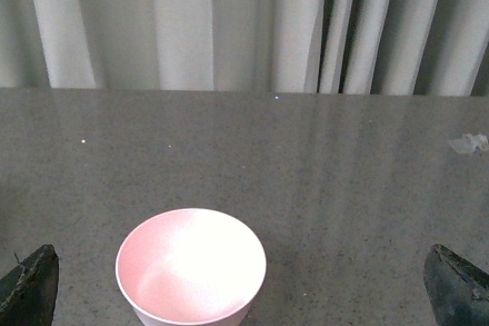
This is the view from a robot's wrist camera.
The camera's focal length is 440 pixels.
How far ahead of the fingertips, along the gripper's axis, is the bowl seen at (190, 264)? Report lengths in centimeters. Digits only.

23.1

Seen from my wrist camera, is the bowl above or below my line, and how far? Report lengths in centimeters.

down: 22.2

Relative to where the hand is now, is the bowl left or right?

left

